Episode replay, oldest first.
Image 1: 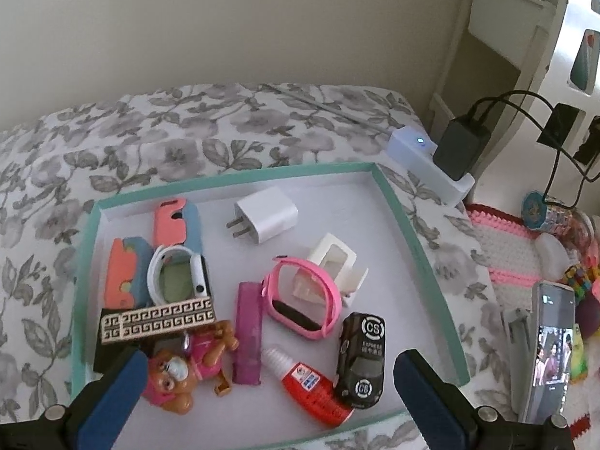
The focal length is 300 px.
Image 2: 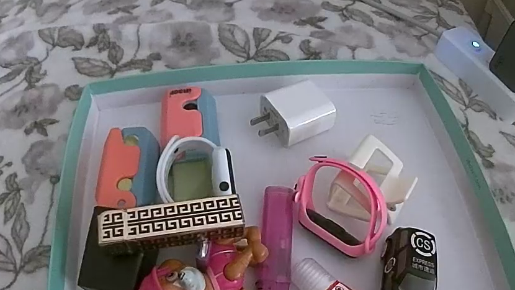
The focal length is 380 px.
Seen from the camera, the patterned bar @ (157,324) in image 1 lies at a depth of 179 mm.
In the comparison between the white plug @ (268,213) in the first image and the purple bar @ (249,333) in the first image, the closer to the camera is the purple bar.
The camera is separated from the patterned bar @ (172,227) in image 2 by 197 mm.
